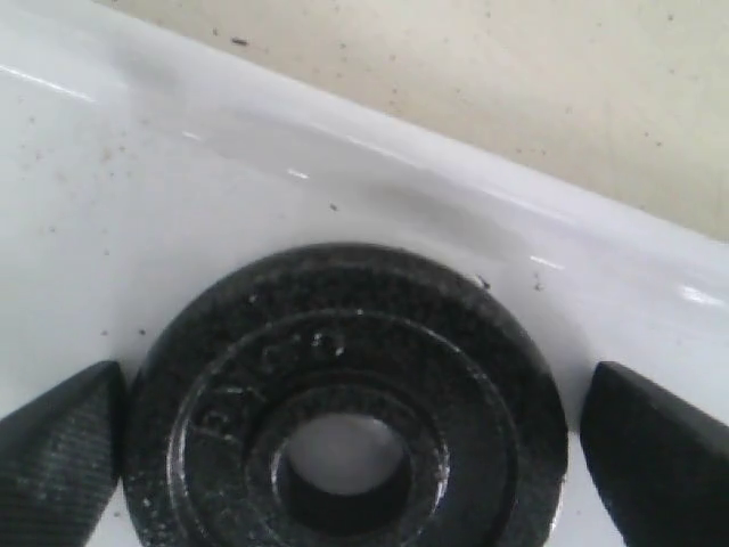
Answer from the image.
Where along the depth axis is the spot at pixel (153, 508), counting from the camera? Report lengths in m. About 0.105 metres.
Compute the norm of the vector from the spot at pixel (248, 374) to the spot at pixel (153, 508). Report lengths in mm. About 32 millimetres.
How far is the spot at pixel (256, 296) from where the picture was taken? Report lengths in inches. About 4.0 inches.
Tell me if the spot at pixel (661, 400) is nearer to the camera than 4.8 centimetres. No.
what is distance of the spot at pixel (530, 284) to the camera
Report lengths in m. About 0.110 metres.
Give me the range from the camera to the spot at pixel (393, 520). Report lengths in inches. About 4.2 inches.
